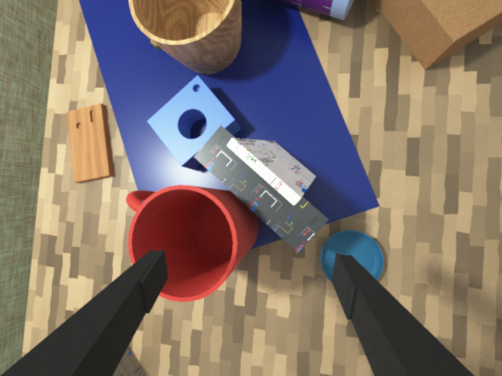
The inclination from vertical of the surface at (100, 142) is 89°.
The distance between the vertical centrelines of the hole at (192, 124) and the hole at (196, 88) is 0.040 metres.
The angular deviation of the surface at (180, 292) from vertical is 0°.
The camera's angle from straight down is 10°.
